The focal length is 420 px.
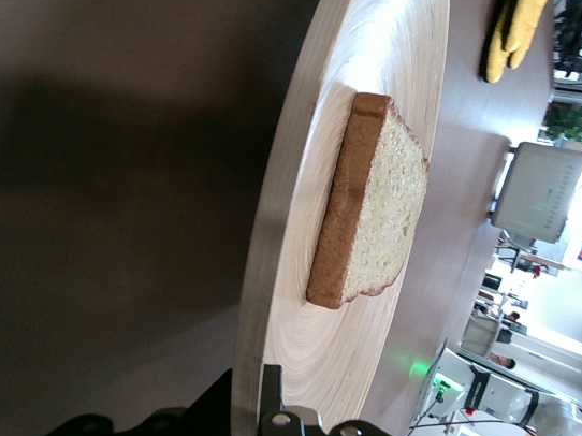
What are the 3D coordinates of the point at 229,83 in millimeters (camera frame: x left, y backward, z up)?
(26, -173, 56)

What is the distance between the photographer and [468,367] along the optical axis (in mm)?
1198

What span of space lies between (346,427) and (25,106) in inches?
4.83

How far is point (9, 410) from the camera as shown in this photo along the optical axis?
5.09 inches

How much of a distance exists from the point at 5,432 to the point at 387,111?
191 mm

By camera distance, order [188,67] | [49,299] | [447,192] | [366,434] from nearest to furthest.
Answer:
[366,434], [49,299], [188,67], [447,192]

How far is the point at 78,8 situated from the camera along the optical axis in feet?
0.377

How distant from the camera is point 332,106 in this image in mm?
177

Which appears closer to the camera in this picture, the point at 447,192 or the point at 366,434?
the point at 366,434

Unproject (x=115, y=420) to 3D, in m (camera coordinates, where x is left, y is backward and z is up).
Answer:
(0.075, -0.172, -0.087)

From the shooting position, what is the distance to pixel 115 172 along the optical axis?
0.457 feet

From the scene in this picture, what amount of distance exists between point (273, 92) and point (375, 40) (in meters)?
0.054

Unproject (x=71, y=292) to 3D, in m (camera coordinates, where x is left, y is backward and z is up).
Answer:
(0.075, -0.138, -0.025)

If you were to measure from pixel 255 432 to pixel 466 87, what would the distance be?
0.516 meters

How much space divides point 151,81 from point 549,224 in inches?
47.62

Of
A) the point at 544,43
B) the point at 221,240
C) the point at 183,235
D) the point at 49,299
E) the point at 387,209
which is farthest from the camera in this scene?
the point at 544,43

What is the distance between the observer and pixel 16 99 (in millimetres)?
108

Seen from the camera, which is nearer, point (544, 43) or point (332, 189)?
point (332, 189)

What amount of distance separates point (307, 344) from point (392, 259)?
8.9cm

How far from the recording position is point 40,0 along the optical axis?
0.350 ft

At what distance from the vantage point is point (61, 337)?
139mm

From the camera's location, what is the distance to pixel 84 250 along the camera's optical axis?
0.137 metres

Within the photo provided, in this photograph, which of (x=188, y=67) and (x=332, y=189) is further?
(x=332, y=189)
